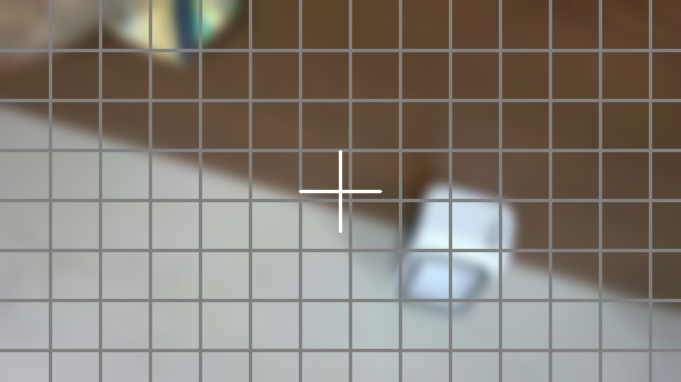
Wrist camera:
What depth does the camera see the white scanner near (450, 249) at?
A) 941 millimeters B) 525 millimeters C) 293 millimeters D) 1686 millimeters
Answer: B) 525 millimeters
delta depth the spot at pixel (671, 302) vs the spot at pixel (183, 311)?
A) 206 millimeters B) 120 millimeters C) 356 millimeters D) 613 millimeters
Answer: B) 120 millimeters
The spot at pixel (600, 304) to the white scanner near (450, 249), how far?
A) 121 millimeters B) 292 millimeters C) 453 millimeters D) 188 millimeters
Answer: B) 292 millimeters
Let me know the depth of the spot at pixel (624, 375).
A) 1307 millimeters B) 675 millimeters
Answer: B) 675 millimeters
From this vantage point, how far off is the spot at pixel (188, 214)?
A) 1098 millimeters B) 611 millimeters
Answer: B) 611 millimeters
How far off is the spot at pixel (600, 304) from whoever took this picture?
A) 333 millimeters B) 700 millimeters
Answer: B) 700 millimeters
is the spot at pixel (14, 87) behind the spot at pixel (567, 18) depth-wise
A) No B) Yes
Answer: B) Yes
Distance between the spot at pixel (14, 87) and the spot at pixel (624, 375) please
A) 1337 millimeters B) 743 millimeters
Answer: B) 743 millimeters
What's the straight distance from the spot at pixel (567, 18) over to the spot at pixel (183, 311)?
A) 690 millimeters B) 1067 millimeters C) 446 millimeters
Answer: C) 446 millimeters
